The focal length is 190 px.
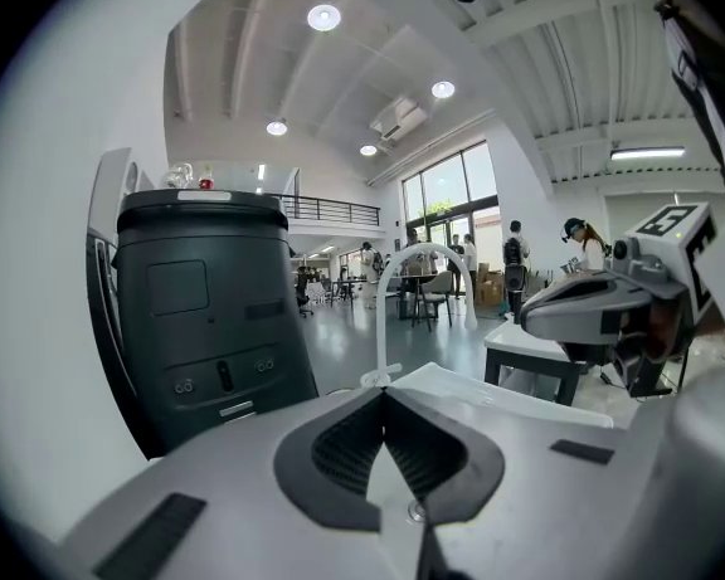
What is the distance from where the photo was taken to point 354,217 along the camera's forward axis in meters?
5.849

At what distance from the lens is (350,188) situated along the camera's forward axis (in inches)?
225.05

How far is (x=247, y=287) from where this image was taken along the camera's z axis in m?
0.485

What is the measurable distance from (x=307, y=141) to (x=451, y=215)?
15.095 ft

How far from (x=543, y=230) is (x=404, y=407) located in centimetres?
471.5

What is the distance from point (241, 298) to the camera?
472 mm

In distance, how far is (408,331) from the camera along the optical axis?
255.1 centimetres

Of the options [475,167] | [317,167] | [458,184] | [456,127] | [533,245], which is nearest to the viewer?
[533,245]

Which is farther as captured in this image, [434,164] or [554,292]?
[434,164]

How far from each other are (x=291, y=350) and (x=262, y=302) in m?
0.173

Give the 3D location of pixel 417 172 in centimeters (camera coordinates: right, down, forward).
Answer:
(165.4, -368.8, 527.5)

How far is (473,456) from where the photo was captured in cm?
3.7

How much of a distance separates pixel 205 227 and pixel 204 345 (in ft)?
0.985

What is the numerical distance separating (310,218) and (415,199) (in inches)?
129.34

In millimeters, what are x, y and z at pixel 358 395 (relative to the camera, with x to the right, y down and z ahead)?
(-3, 57, 94)

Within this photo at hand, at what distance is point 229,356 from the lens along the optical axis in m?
0.439

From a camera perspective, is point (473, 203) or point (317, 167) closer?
point (473, 203)

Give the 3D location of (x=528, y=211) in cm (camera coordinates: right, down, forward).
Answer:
(342.5, -168.9, 299.8)

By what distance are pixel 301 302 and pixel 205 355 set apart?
3.532 m

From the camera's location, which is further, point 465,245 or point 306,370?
point 465,245

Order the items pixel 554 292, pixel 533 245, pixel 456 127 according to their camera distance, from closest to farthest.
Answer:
pixel 554 292 → pixel 533 245 → pixel 456 127

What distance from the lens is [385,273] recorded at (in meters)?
0.313

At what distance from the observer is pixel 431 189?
509.7 centimetres
